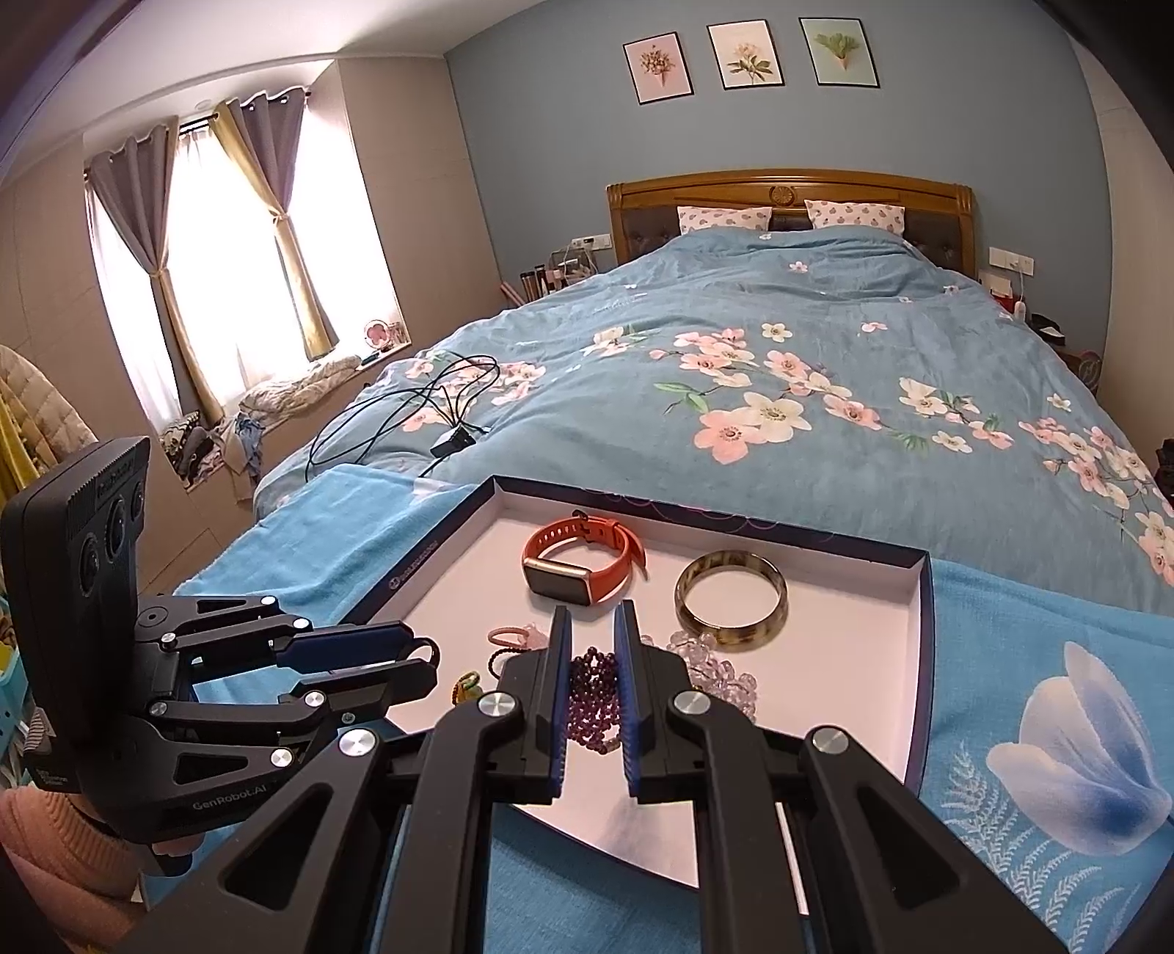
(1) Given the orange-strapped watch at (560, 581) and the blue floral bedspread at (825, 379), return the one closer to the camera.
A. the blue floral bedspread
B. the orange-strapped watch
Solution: B
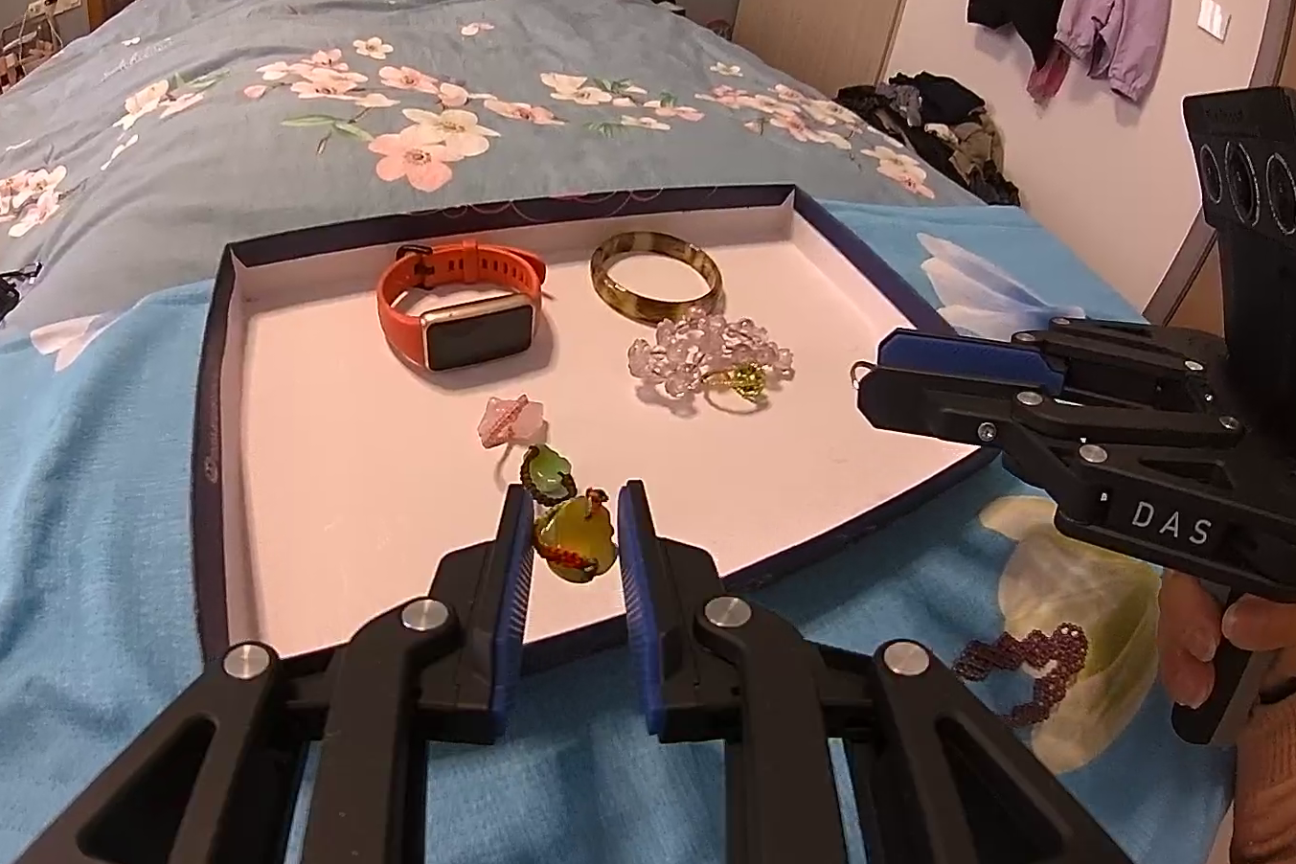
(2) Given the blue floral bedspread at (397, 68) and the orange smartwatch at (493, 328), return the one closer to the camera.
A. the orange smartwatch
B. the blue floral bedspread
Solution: A
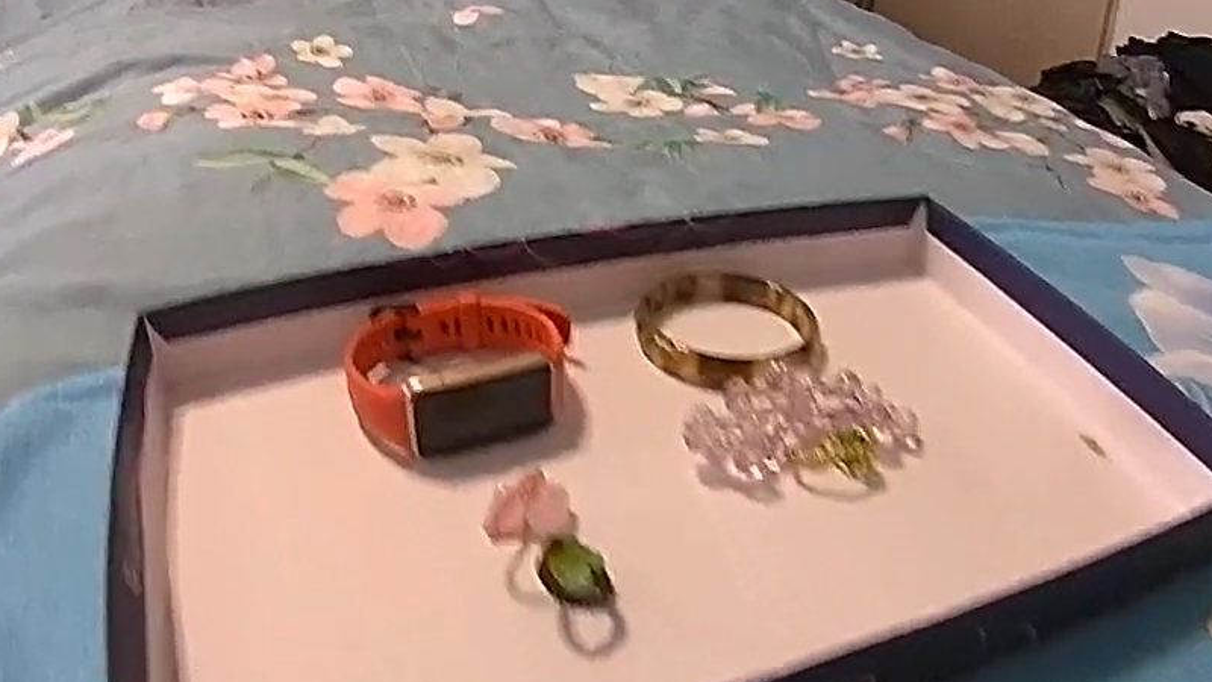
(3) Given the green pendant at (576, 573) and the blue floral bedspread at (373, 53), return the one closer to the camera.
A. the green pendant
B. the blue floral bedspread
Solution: A
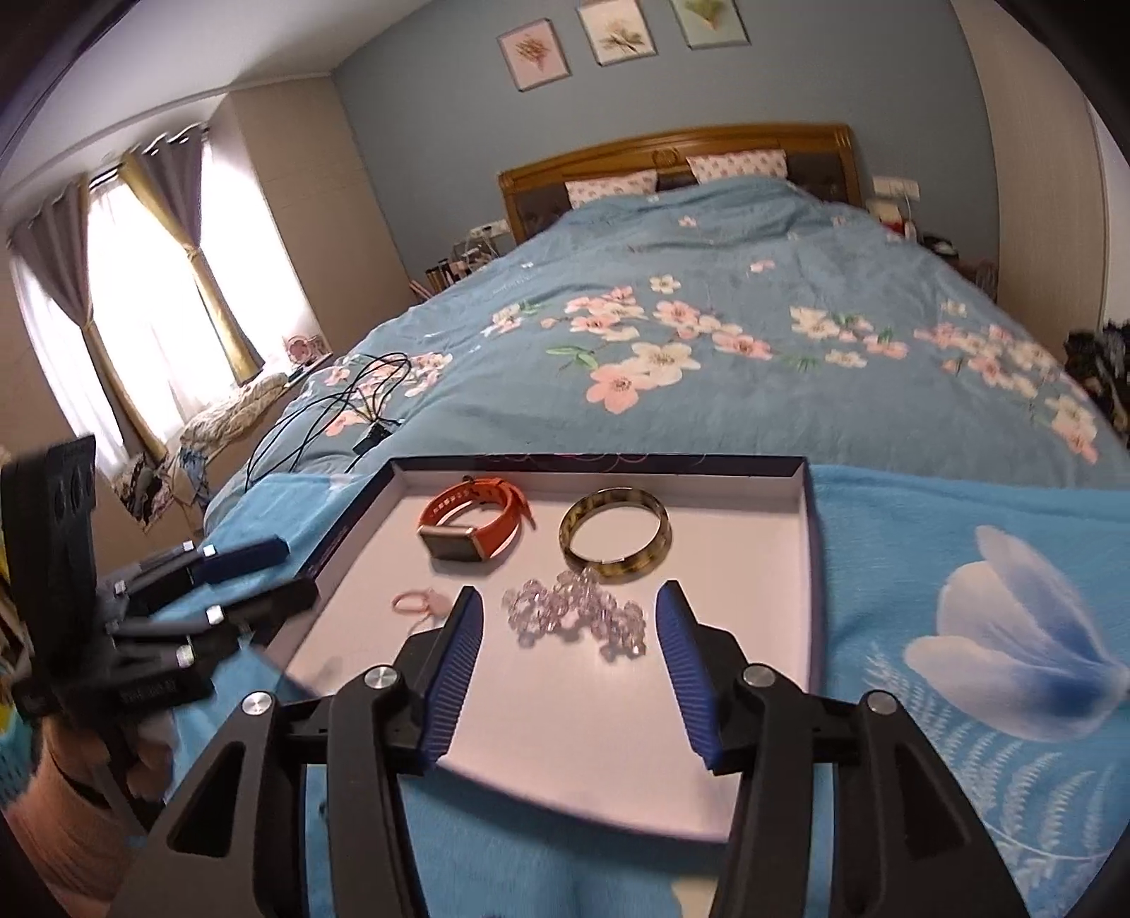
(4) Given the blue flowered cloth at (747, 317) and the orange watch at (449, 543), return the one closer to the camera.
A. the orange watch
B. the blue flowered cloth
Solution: A
